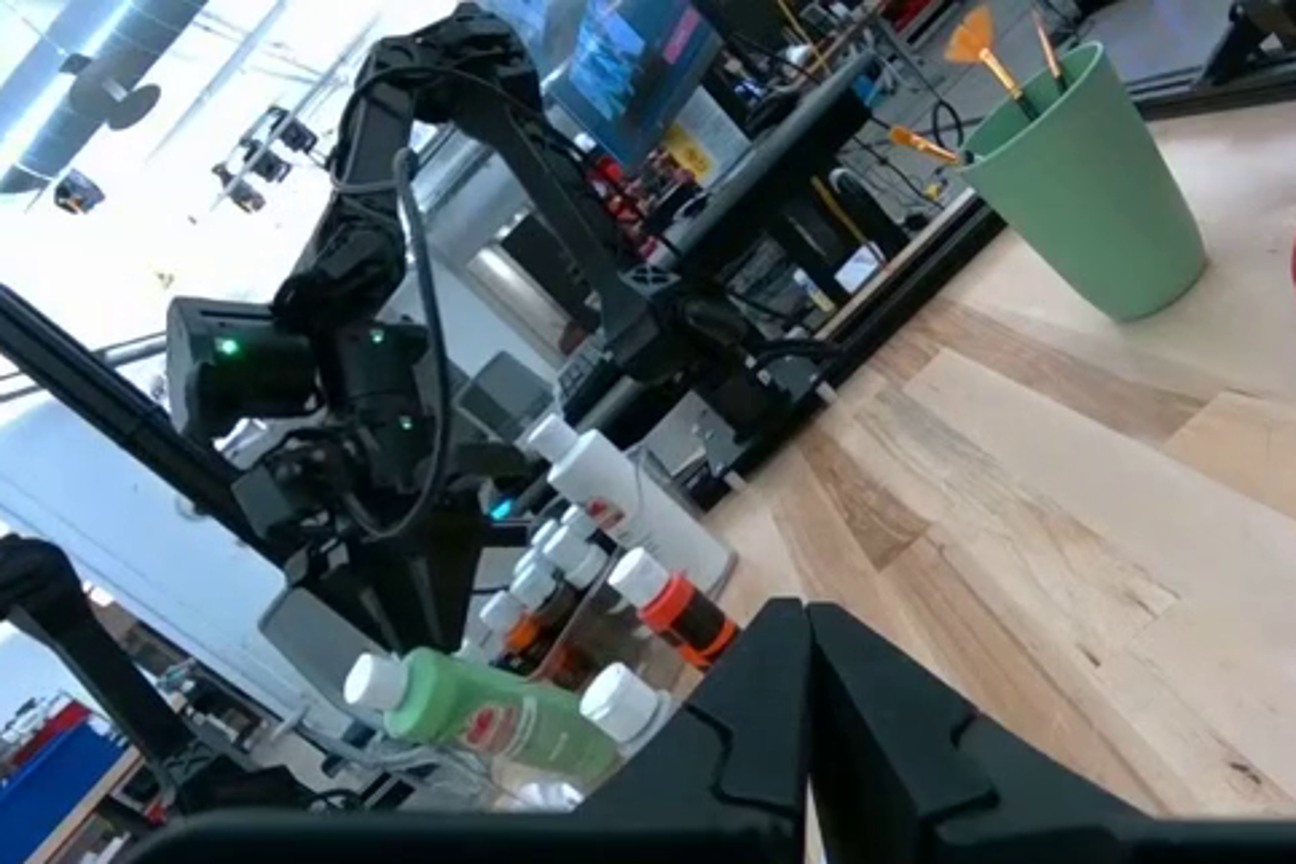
Swinging the camera right or left: which one points it more away from the green cup? Answer: Left
Sorting items by how far they are from the camera, farthest first, does the bottle at (x=597, y=473) come after the green cup? Answer: No
If the camera image were flipped horizontally, on which side of the green cup would the bottle at (x=597, y=473) appear, right or left? Answer: Right
Assuming the green cup and the bottle at (x=597, y=473) were identical in real size, which would cover fewer pixels, the green cup or the bottle at (x=597, y=473)? Answer: The bottle
